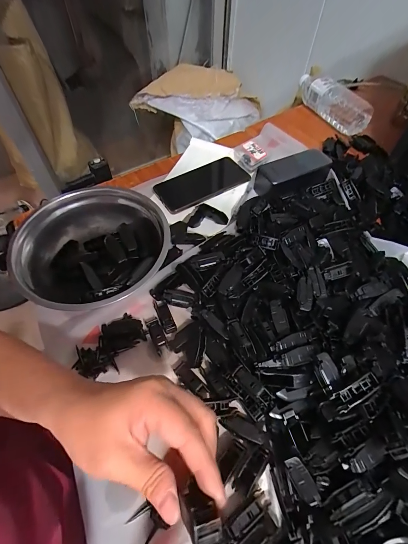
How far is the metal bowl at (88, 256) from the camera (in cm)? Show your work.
Edges: (8, 246), (171, 246)
Actual size: about 22.9 cm
Apparent size = 171 - 8 = 163 px
Focal length: about 280 px
Distance = focal length * actual size / apparent size = 280 * 22.9 / 163 = 39.3 cm
